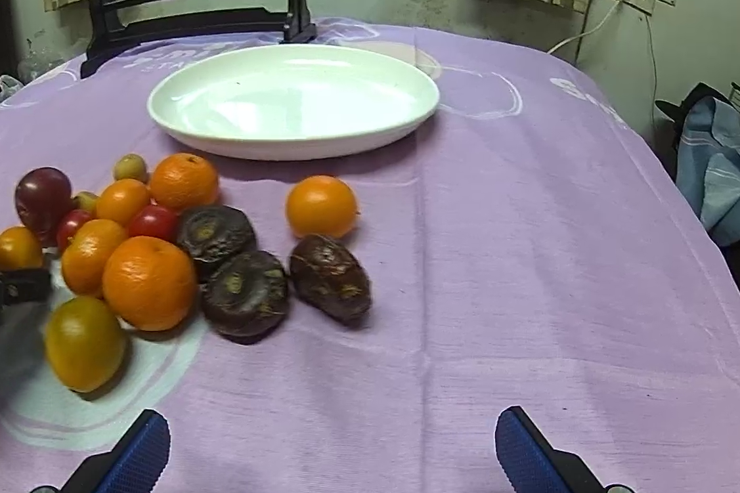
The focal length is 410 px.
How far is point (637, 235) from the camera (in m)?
0.24
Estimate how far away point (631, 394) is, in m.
0.16
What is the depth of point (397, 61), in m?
0.37
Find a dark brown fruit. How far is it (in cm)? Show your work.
Pixel: (326, 272)
Edge pixels: (291, 253), (371, 300)
Size in the image = √((371 − 291)² + (300 − 253)²) = 93 px
Physical size ≈ 4.1 cm
Depth = focal length × physical size ÷ size in the image = 410 × 4.1 ÷ 93 = 18.1 cm
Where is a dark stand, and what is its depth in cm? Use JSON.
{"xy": [111, 38], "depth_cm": 50.7}
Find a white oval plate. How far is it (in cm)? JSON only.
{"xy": [268, 103], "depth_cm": 34.9}
